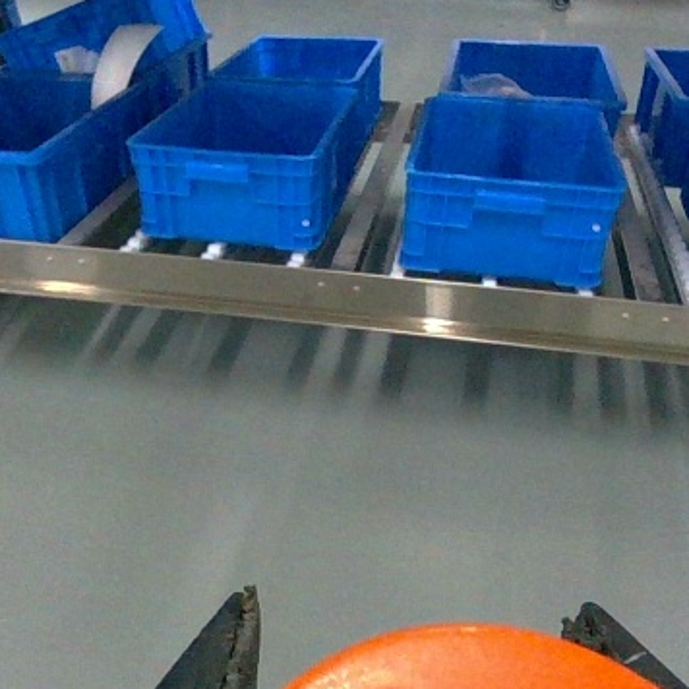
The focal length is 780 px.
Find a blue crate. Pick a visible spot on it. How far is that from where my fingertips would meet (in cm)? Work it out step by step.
Where the fingertips would meet: at (385, 604), depth ≈ 10.1 cm
Blue crate: at (509, 219), depth ≈ 117.5 cm
Forward = object depth − fingertip depth = 117.5 − 10.1 = 107.4 cm
Right of the fingertips ≈ 28.5 cm
Down from the fingertips ≈ -34.3 cm
Straight-line distance = √(forward² + right² + down²) = √(107.4² + 28.5² + (-34.3)²) = 116.3 cm
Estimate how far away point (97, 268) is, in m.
1.304
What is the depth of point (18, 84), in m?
1.634
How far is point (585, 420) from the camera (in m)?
1.481
